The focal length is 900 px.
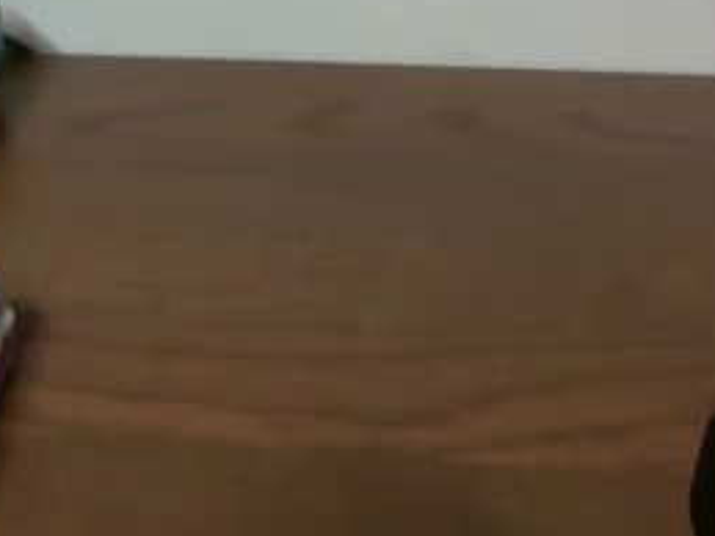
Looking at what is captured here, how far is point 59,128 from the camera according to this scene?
1.660 ft

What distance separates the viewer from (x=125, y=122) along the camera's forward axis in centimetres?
51.5

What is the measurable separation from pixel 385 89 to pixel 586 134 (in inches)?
4.91

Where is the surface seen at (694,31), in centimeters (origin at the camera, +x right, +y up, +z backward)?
(21.5, 15.5, -60.8)

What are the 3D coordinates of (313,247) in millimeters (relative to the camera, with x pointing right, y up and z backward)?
(-22, 10, -429)

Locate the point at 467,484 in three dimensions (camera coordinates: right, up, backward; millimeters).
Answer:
(36, -73, -321)

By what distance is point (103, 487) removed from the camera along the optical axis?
0.302 m

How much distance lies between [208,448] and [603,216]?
24.6 cm

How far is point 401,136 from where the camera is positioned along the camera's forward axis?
525mm

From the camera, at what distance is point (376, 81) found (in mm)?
585

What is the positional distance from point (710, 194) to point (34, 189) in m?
0.353

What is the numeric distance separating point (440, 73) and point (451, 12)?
0.132ft

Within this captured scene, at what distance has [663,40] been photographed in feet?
2.003

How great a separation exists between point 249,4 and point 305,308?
0.897ft

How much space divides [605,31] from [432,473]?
0.385 metres

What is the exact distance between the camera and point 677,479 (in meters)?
0.334

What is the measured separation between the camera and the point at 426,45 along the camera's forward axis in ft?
1.981

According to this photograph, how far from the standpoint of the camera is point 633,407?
14.16 inches

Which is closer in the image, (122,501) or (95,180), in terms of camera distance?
(122,501)

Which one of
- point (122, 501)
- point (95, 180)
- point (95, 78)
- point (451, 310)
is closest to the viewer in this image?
point (122, 501)

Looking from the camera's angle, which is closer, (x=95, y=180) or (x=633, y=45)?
(x=95, y=180)

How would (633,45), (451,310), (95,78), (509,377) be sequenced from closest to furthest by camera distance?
(509,377) → (451,310) → (95,78) → (633,45)

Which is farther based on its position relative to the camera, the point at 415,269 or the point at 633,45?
the point at 633,45
